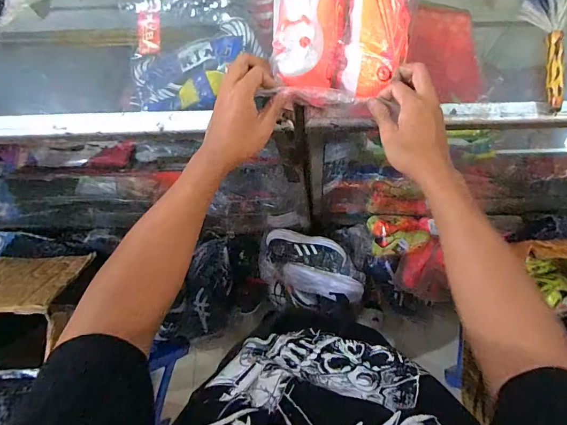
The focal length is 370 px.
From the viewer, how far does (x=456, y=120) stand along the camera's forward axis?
53.4 centimetres

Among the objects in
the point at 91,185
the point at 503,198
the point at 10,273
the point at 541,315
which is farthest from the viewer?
the point at 503,198

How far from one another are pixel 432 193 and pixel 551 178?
1025 mm

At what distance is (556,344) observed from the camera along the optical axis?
0.337 metres

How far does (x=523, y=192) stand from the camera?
1255mm

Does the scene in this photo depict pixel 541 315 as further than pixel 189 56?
No

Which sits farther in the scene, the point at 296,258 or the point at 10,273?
the point at 296,258

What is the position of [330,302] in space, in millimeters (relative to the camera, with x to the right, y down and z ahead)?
(164, 301, 1262)

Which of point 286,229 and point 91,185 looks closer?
point 91,185

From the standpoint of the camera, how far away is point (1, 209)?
4.109ft

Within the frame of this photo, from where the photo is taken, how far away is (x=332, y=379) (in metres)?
0.414

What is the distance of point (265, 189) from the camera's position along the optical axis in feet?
4.237

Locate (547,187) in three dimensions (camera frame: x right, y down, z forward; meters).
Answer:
(0.889, -0.082, 1.180)

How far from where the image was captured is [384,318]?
4.477 ft

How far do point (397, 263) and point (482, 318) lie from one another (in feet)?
2.971

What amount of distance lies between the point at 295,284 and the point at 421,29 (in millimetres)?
881

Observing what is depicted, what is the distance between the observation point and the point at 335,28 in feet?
1.661

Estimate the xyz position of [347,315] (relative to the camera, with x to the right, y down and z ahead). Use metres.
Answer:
(0.221, 0.344, 1.255)

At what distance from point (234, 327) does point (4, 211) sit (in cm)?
82.2

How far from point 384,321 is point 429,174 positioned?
1057mm

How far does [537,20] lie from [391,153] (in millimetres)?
327

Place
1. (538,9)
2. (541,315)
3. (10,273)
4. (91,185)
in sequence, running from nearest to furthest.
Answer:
(541,315) < (538,9) < (10,273) < (91,185)

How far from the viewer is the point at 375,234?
126.7cm
